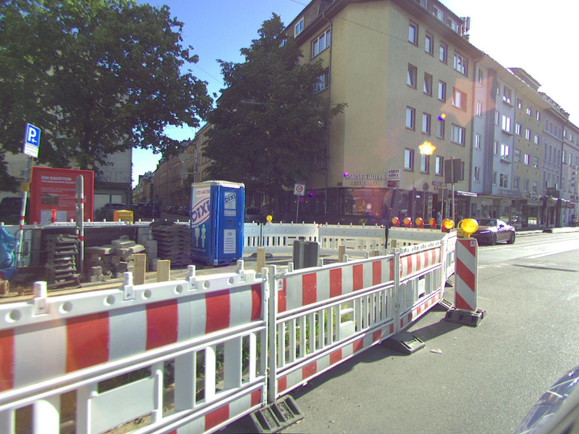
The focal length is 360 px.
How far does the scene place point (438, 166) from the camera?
2730cm

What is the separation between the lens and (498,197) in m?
36.3

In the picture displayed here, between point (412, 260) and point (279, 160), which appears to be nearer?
point (412, 260)

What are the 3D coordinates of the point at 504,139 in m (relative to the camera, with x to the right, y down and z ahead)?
(20.83, -7.20, 35.96)

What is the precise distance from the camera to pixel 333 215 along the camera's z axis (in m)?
24.0

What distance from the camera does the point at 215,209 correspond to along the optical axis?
971cm

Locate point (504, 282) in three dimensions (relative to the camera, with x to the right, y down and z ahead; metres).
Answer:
(4.72, 1.38, 8.18)

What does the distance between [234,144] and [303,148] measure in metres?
4.23

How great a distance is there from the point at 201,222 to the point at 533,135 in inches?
1776

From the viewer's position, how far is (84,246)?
26.8 feet

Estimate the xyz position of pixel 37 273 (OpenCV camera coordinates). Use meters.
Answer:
(-5.52, 1.19, 7.60)

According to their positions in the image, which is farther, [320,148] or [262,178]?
[320,148]

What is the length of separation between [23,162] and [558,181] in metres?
64.4

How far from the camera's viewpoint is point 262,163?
2207cm

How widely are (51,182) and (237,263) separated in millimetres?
5542

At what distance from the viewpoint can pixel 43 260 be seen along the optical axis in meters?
7.71

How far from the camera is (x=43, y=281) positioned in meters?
7.04

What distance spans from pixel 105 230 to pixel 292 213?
21.6 m

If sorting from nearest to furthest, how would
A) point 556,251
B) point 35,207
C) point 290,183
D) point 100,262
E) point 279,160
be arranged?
point 100,262, point 35,207, point 556,251, point 279,160, point 290,183

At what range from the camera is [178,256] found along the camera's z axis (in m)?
9.30

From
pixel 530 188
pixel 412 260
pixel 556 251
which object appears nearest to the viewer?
pixel 412 260

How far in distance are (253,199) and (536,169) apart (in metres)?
32.9

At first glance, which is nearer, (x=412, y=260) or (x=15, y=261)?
(x=412, y=260)
